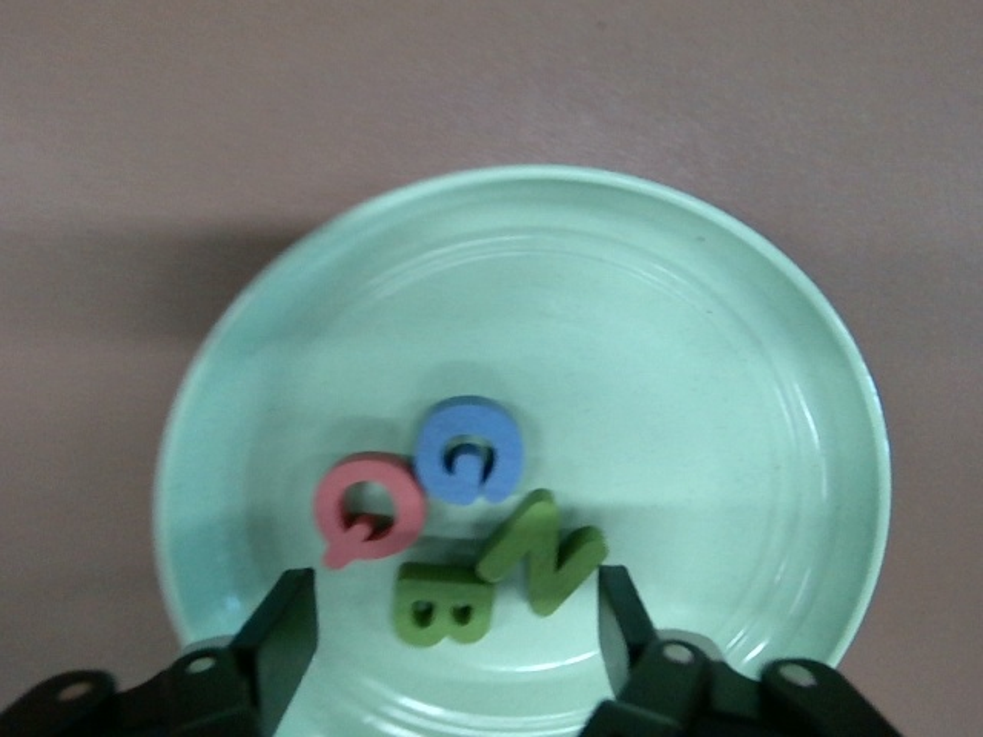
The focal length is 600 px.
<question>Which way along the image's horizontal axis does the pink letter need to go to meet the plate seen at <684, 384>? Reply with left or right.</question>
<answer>right</answer>
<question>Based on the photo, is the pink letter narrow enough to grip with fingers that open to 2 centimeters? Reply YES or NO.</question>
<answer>NO</answer>
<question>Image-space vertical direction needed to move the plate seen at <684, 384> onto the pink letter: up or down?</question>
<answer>down</answer>
